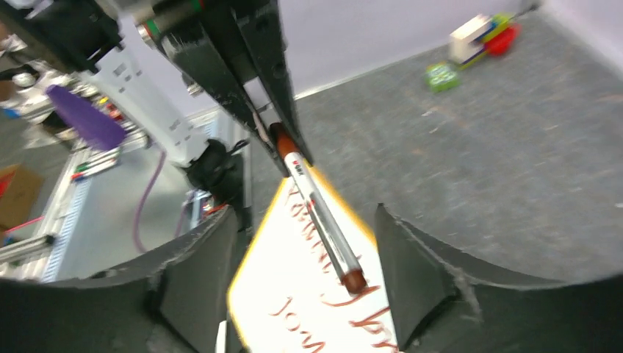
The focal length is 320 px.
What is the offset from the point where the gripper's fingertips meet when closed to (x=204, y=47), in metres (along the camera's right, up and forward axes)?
(-0.050, 0.080, 0.004)

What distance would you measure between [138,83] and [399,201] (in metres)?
0.44

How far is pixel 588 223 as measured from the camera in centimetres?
43.1

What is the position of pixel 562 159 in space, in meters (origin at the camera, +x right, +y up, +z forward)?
(0.396, 0.029, 0.494)

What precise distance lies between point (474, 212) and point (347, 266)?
421mm

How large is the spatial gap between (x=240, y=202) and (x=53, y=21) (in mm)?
391

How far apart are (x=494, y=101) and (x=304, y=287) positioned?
0.50 meters

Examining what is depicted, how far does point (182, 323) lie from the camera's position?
0.275 feet

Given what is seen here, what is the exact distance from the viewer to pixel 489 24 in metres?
0.63

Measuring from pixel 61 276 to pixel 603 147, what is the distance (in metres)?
1.04

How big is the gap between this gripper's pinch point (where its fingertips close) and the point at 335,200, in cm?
19.3

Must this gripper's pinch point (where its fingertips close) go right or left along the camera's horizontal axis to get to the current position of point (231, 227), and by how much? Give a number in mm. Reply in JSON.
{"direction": "left", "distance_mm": 31}

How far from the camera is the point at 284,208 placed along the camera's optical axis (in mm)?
406

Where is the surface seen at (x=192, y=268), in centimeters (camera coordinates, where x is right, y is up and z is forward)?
(-3.3, -2.6, 9.0)

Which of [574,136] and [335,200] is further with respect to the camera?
[574,136]

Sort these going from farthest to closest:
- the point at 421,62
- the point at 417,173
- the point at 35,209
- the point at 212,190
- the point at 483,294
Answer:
1. the point at 35,209
2. the point at 421,62
3. the point at 212,190
4. the point at 417,173
5. the point at 483,294

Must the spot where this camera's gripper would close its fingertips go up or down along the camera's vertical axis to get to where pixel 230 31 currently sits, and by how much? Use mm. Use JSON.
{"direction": "up", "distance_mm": 94}

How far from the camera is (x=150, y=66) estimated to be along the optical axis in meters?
0.75

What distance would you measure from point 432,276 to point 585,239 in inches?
19.11

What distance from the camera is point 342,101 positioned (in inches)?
28.69

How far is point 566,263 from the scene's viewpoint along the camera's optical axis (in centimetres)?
41.2

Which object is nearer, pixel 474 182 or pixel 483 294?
pixel 483 294

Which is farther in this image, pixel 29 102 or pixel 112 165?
pixel 29 102

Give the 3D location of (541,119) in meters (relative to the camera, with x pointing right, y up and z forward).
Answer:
(0.400, 0.101, 0.545)

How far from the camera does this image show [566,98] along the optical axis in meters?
0.55

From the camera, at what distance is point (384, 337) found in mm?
284

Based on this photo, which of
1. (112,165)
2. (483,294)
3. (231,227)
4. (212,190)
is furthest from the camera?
(112,165)
